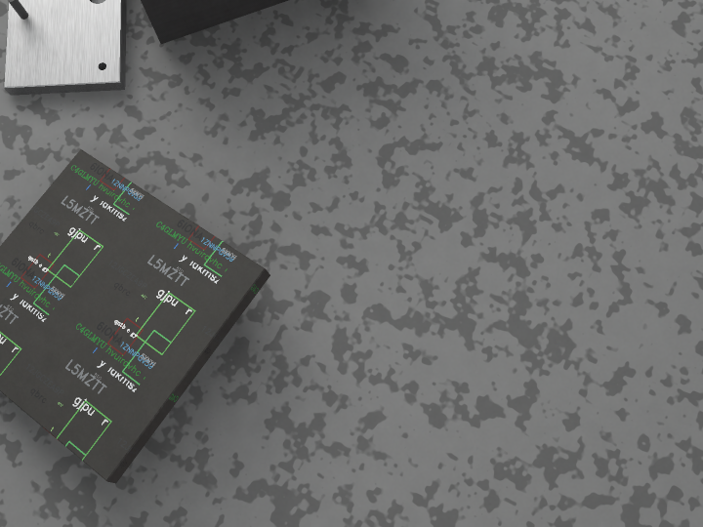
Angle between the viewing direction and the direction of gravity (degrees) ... 14°
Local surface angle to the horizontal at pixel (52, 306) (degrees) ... 12°
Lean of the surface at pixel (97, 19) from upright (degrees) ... 90°
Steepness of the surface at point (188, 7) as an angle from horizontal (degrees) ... 90°
